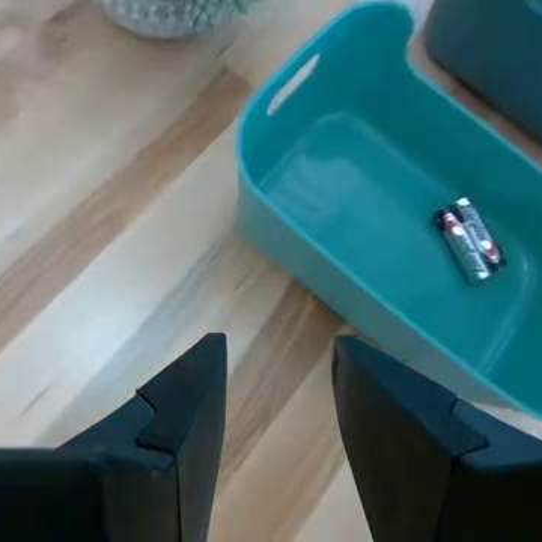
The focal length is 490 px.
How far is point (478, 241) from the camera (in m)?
0.292
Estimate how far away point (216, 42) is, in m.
0.318
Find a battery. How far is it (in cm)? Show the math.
Position in the image: (471, 262)
Edges: (442, 210), (482, 279)
Span in the image = √((482 − 442)² + (279 − 210)²) = 80 px
Physical span ≈ 4.7 cm
Distance from the camera = focal length × physical span ÷ span in the image = 490 × 4.7 ÷ 80 = 28.8 cm
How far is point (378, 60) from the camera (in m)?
0.276
